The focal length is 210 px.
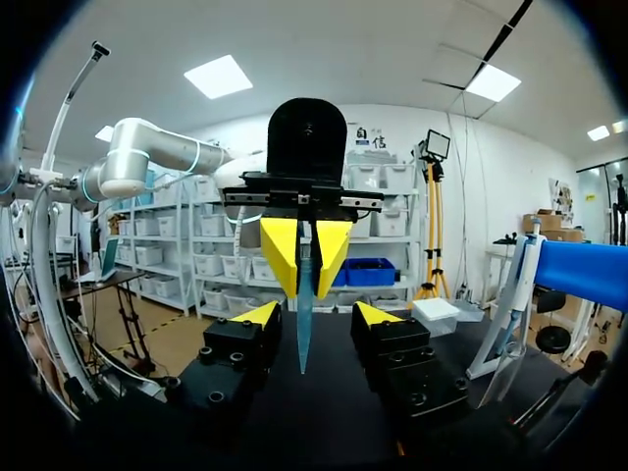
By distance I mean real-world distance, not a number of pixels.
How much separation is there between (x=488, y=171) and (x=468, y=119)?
0.812m

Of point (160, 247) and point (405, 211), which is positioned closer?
point (405, 211)

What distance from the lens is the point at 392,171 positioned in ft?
5.697

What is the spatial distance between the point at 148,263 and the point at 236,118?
7.962 feet

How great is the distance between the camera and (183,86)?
155.7cm

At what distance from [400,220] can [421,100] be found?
1.700 meters

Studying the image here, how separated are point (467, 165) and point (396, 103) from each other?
123.6cm

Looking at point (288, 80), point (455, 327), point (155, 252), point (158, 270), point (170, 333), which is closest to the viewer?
point (455, 327)

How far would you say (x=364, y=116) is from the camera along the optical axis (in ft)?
7.467

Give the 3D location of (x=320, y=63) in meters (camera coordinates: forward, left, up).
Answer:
(1.553, -0.020, 1.631)

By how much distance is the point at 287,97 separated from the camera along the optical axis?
2.152 meters

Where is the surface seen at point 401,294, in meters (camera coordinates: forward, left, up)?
(2.155, -0.956, -0.750)

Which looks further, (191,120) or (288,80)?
(191,120)

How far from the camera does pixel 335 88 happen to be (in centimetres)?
199.1

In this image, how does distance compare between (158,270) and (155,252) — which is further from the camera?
(155,252)

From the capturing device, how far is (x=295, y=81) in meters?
1.858

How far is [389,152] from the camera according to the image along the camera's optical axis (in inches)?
88.20

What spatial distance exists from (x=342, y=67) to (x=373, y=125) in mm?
860

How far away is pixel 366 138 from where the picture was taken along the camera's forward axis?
2275 mm

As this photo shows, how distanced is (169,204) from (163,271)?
0.847 metres

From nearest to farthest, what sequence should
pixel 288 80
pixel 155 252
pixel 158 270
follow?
pixel 288 80, pixel 158 270, pixel 155 252

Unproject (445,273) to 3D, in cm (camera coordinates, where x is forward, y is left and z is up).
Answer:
(215.2, -156.4, -53.8)

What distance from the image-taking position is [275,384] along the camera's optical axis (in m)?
0.307
